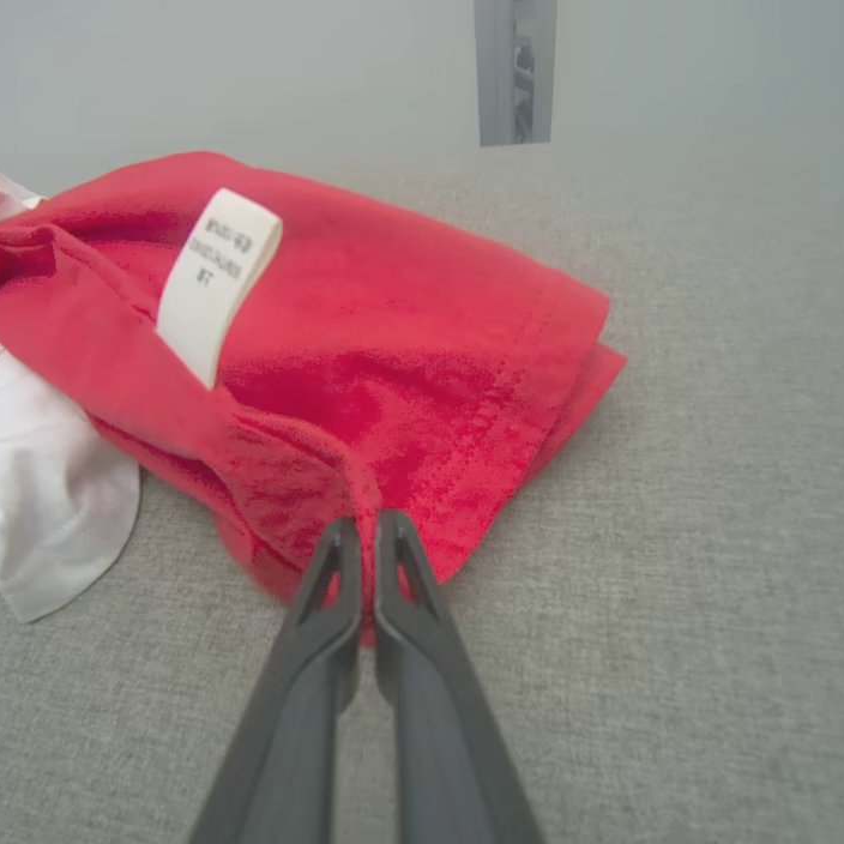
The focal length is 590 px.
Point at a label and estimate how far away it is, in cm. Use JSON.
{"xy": [218, 282], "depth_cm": 10.7}
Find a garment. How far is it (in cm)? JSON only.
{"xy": [360, 324], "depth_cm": 14.1}
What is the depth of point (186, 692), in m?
0.133
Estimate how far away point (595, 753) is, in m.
0.110
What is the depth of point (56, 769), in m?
0.127
